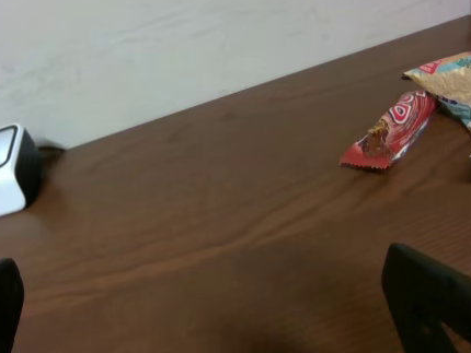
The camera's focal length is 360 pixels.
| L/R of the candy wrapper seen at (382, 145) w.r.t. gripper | right |
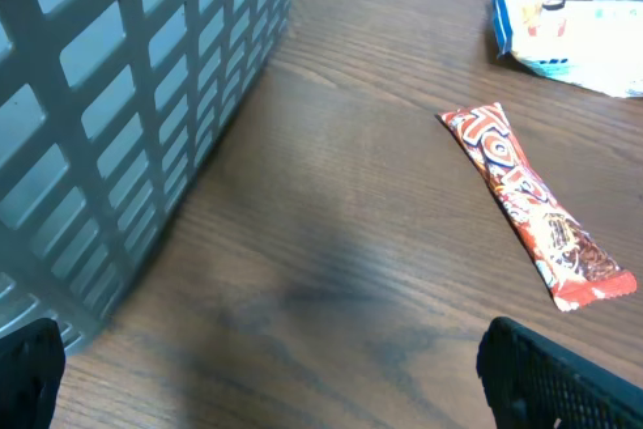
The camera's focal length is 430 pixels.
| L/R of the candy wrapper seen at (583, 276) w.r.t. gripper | right |
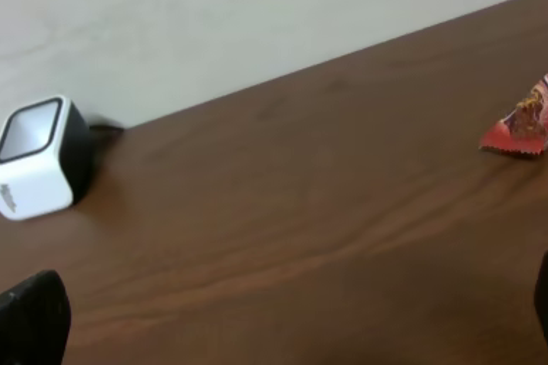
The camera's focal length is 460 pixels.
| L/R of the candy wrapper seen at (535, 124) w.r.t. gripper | right |
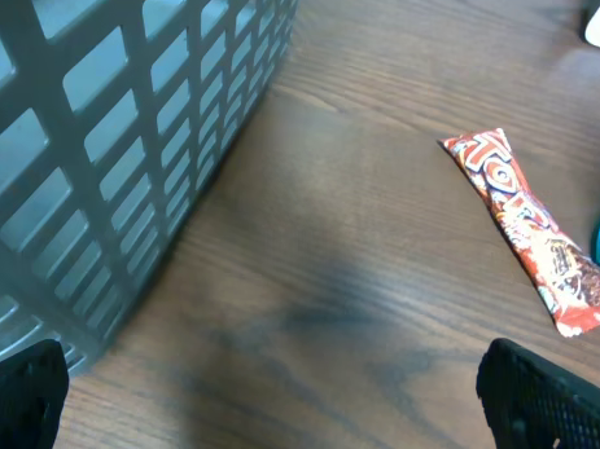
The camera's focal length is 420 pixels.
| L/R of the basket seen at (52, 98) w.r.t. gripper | left |
